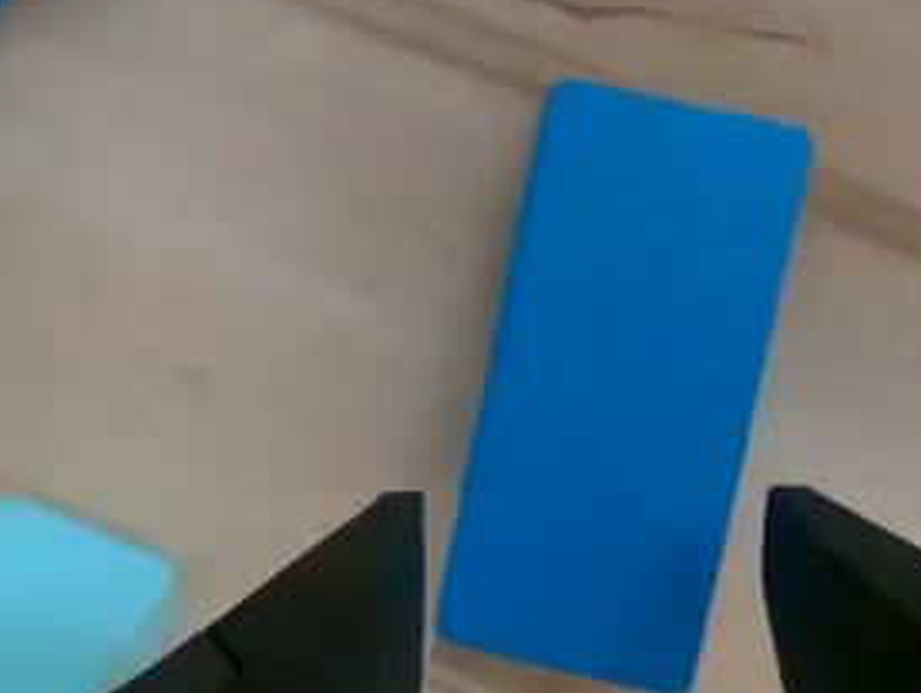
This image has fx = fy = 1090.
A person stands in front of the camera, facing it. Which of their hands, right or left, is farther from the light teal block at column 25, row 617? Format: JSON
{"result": "left"}
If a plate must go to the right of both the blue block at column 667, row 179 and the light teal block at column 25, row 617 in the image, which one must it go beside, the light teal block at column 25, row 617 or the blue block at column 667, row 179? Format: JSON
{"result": "the blue block"}
